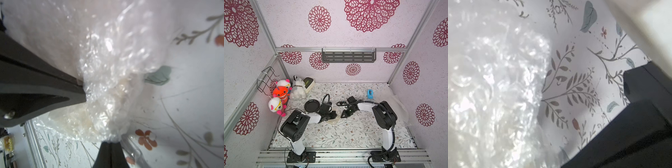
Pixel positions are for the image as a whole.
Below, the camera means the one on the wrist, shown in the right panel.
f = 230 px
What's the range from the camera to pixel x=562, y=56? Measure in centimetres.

Approx. 16.3 cm.

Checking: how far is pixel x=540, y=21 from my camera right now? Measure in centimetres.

Approx. 15.0 cm.

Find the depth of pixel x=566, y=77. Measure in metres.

Approx. 0.165 m.

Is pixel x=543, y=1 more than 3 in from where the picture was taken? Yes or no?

Yes.

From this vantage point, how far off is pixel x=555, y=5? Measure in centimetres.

Approx. 16.3 cm.

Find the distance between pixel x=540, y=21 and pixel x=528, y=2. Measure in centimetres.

Approx. 1.4 cm.

